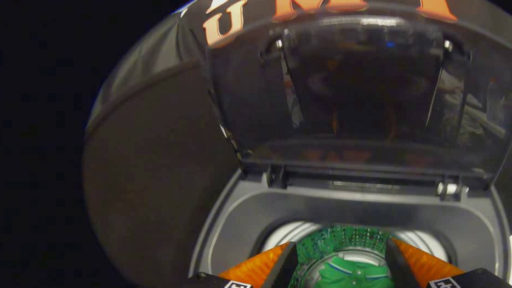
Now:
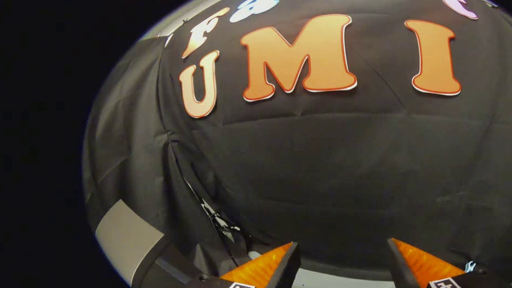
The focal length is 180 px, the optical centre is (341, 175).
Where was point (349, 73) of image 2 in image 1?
[362, 1]
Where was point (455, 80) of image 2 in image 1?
[452, 15]
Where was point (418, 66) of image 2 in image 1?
[419, 3]
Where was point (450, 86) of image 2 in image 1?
[449, 17]
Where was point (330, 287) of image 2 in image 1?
hidden
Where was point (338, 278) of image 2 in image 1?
hidden
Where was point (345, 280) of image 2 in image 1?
hidden
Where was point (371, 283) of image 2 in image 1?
hidden
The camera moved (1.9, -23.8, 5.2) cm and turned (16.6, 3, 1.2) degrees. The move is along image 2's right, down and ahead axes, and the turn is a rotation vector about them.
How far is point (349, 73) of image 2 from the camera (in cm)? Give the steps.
Same point in image 1: (362, 1)
Lens distortion: too large to triangulate
Depth ≈ 43.0 cm
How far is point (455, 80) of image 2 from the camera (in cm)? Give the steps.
Same point in image 1: (452, 15)
Lens distortion: too large to triangulate
Depth ≈ 38.7 cm
